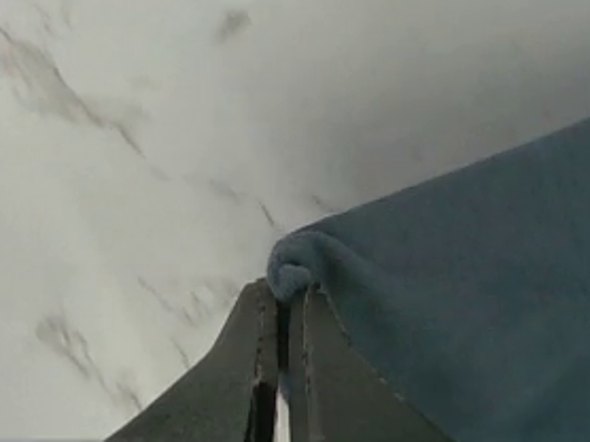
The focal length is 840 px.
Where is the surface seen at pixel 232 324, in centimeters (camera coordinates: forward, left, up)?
(11.9, 0.9, -1.5)

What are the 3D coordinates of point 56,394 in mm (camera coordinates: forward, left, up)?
(269, 77, -56)

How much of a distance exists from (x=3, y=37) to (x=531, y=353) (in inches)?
6.99

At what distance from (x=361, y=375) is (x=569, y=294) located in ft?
0.317

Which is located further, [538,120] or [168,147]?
[168,147]

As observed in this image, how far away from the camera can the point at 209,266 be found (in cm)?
24.9

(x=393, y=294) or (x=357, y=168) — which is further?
(x=357, y=168)

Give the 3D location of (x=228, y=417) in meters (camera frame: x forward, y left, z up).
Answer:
(0.087, 0.007, -0.020)

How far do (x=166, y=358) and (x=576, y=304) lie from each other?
0.422 ft

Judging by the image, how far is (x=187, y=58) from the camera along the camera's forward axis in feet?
0.784

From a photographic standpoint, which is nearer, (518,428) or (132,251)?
(518,428)

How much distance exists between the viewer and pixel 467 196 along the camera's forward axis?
0.181 metres

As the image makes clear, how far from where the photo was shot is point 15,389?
272 mm

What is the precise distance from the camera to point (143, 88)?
244mm

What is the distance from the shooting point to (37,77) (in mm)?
251

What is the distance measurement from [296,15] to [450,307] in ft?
0.308

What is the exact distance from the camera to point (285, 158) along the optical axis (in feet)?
0.780

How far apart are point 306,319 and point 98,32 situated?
154 millimetres

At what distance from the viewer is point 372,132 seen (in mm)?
231

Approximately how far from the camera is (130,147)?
0.248 metres

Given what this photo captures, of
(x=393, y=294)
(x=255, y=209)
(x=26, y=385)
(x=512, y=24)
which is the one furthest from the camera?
(x=26, y=385)

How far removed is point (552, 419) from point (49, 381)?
158 millimetres

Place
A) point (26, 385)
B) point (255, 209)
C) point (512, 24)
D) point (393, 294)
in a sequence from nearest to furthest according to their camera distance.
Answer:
point (393, 294), point (512, 24), point (255, 209), point (26, 385)
